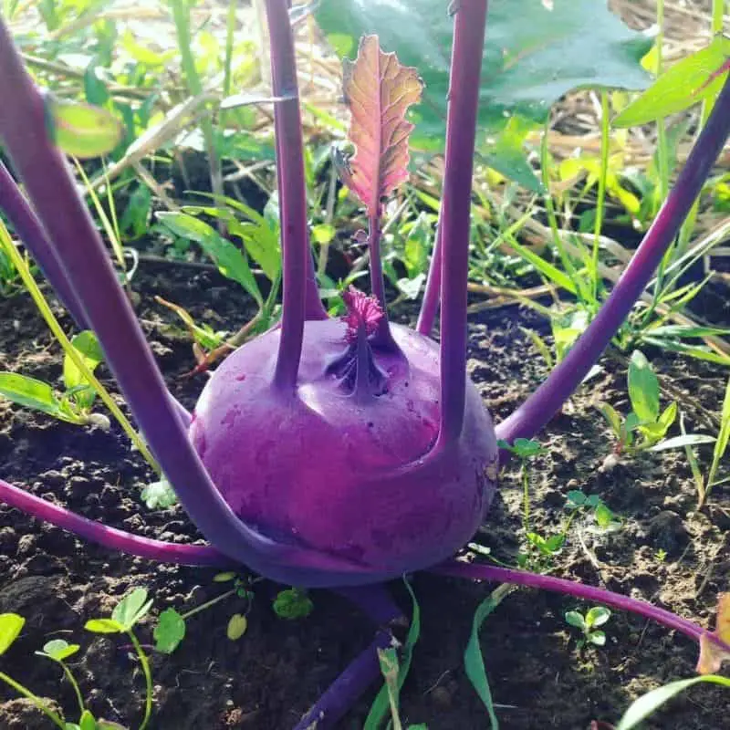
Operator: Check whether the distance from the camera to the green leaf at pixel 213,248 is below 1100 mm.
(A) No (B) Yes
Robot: B
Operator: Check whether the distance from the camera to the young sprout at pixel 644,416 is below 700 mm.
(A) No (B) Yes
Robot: B
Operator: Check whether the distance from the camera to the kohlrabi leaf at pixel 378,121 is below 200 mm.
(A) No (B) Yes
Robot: A
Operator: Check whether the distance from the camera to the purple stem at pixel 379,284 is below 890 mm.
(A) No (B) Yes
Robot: B
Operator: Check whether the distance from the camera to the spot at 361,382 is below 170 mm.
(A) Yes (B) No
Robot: B
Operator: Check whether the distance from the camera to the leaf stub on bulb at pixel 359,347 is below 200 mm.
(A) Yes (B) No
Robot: B
